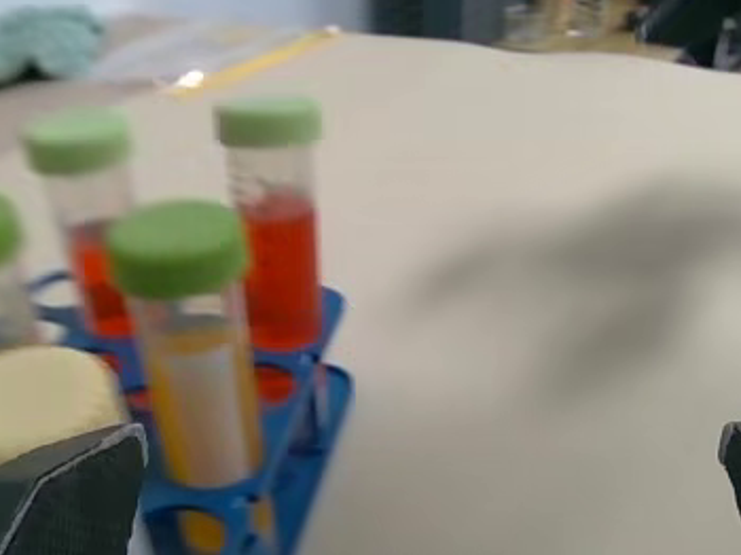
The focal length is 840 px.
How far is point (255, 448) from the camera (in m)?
0.224
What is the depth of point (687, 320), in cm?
36.3
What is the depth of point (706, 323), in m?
0.361
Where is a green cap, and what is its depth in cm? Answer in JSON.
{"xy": [178, 248], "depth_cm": 18.5}
